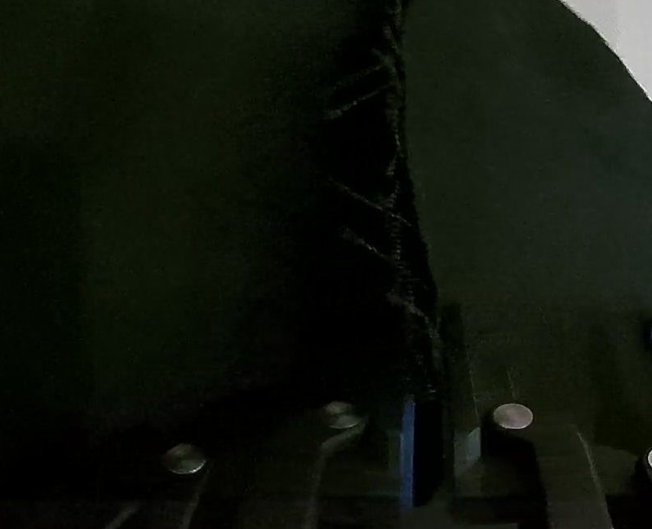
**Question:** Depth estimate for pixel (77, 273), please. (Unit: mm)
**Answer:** Approx. 84 millimeters

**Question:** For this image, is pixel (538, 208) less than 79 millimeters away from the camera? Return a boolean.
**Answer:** False

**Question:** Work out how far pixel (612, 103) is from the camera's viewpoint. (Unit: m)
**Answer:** Approx. 0.185 meters

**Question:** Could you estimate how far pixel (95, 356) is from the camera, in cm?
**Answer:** Approx. 8.7 centimeters

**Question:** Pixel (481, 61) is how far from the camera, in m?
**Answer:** Approx. 0.141 meters

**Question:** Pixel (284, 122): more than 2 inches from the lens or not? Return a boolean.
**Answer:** True

